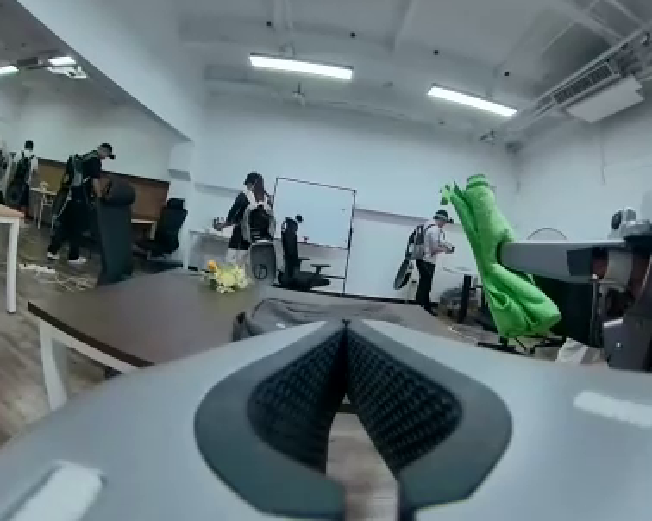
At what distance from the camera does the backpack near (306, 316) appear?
I'd estimate 0.76 m.
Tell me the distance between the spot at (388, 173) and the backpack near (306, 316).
Close to 3.56 m.
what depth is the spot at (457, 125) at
It's about 3.43 m away.
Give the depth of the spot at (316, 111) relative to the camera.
The spot at (316, 111) sits about 3.68 m away.
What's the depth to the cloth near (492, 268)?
The camera is 0.20 m from the cloth near (492, 268).
